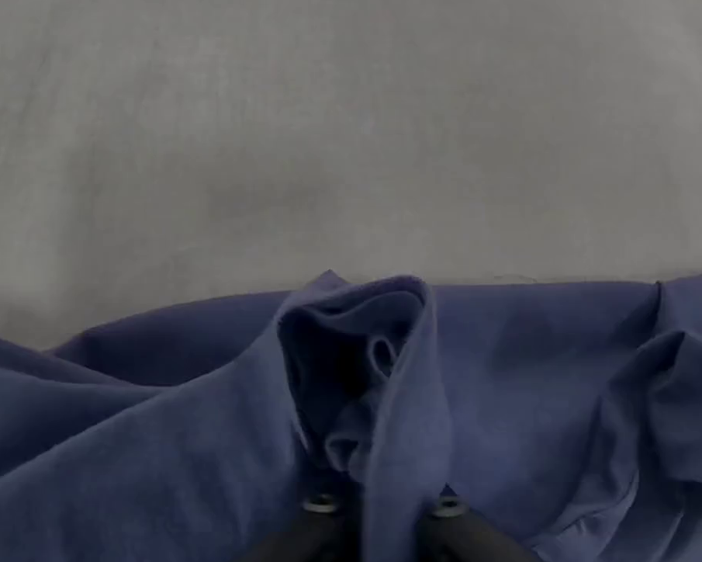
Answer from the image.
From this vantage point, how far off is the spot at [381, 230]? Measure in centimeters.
15.8 centimeters
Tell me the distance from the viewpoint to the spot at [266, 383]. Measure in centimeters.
12.0 centimeters
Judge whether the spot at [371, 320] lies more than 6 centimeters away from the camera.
yes
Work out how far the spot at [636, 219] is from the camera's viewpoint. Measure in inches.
7.5 inches
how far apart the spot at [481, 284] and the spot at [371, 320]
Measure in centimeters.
5.7 centimeters
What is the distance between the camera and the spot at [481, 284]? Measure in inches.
6.3 inches
